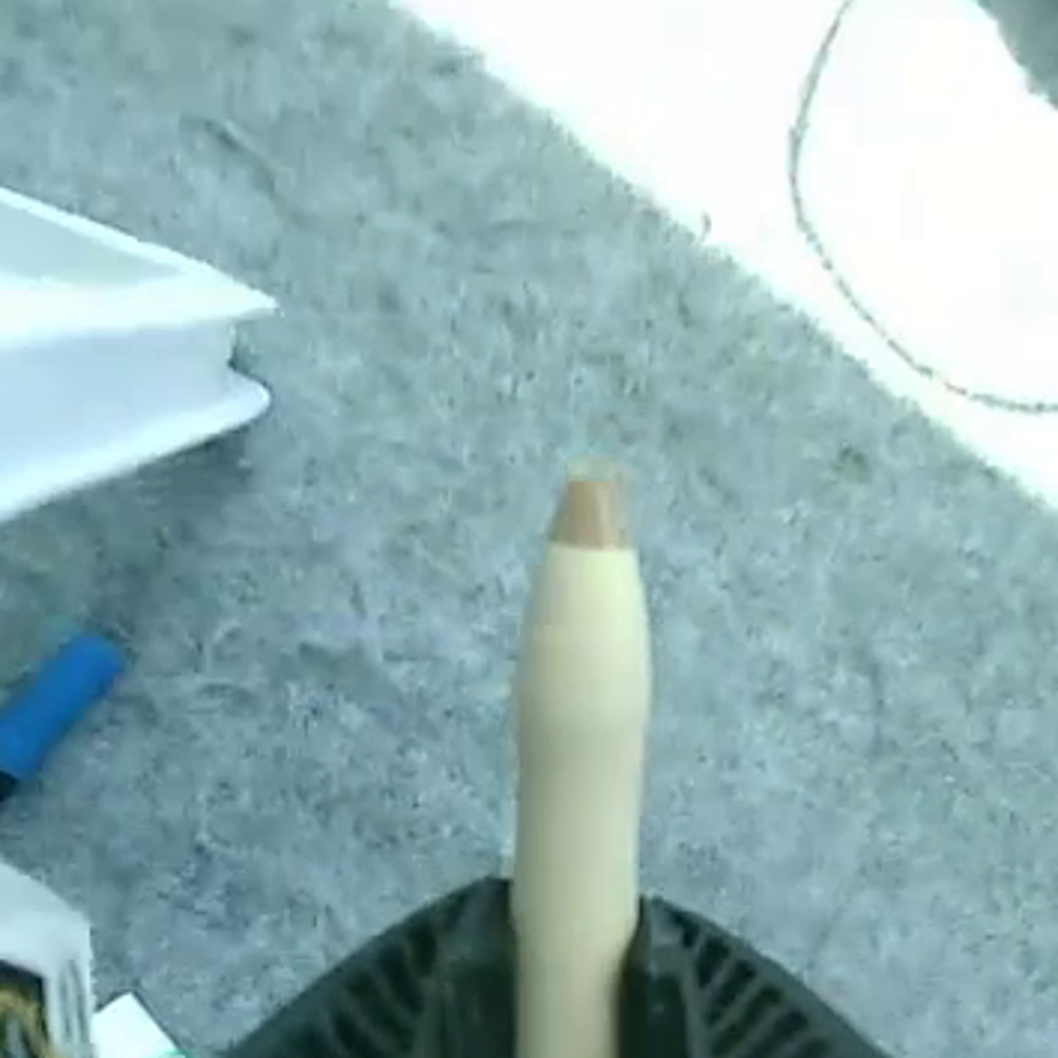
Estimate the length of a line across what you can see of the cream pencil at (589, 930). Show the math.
Physical size ≈ 1.0 cm
Edge pixels: (516, 928), (633, 932)
Size in the image = √((633 - 516)² + (932 - 928)²) = 117 px
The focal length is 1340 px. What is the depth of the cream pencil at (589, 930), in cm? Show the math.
Distance = focal length × physical size / size in the image = 1340 × 1.0 / 117 = 11.5 cm
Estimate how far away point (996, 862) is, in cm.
25.4
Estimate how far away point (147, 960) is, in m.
0.23
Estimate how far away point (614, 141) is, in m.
0.26
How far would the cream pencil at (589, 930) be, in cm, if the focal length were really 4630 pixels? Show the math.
Distance = focal length × physical size / size in the image = 4630 × 1.0 / 117 = 39.6 cm
